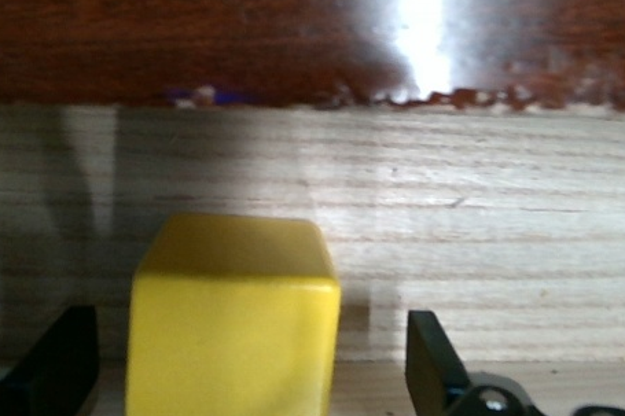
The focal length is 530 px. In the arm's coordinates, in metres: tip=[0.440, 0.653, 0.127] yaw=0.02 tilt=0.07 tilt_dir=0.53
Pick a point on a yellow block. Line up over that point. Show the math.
Yellow block: pixel (231, 342)
Spot straight below the gripper: (256, 323)
Gap right in the image: about -0.006 m
Gap up in the image: about 0.012 m (measured in the arm's xy plane; from this camera angle, the point appears below the landing spot)
Image right, in the arm's axes = (cos(yaw), sin(yaw)) = (cos(0.02), sin(0.02)) = (1.000, 0.020)
Image up, in the arm's axes = (-sin(yaw), cos(yaw)) = (-0.020, 1.000)
Move = gap right * image right + gap up * image up = -0.006 * (1.000, 0.020) + 0.012 * (-0.020, 1.000) = (-0.006, 0.012) m
New position = tip + move = (0.440, 0.653) + (-0.006, 0.012) = (0.434, 0.665) m
Distance to move = sqrt((-0.006)^2 + 0.012^2) = 0.013 m
Already lined up (within 0.02 m)? 0.013 < 0.02, so yes
